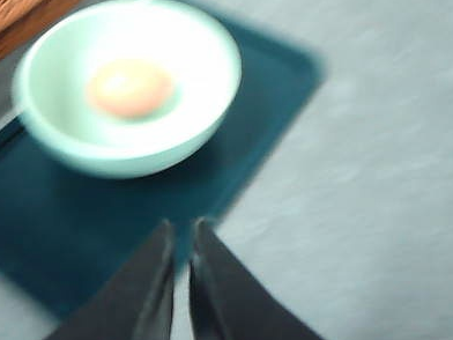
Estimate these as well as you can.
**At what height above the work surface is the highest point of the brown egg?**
0.040 metres

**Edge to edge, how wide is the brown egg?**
0.041 metres

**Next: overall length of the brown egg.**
0.059 metres

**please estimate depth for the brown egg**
0.348 metres

